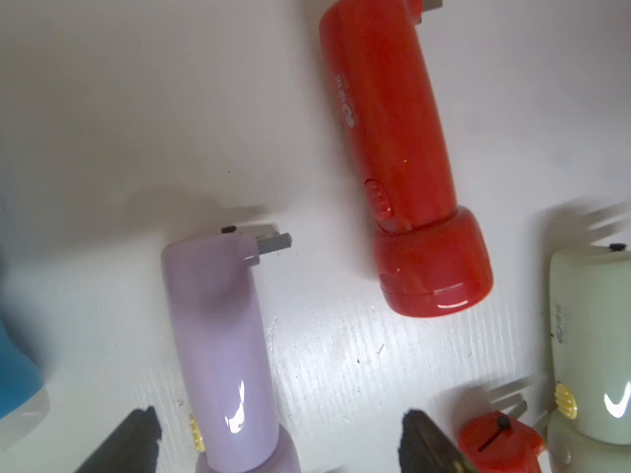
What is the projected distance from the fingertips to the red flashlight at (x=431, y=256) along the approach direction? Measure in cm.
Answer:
5.8 centimetres forward.
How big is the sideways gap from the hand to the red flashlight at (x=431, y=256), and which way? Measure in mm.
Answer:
About 61 millimetres right, I think.
